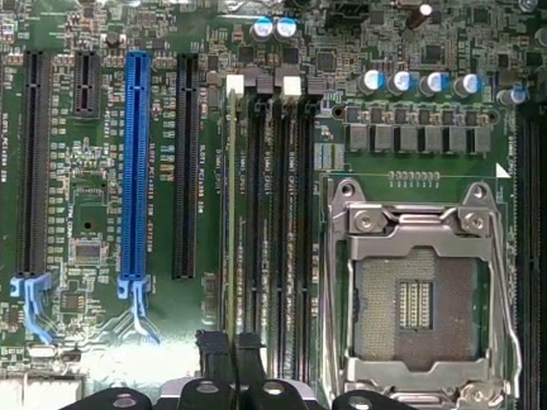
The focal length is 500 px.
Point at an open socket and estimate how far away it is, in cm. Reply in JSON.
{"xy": [419, 301], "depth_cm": 20.5}
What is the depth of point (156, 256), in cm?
20.5
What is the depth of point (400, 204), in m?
0.208
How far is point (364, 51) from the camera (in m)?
0.211
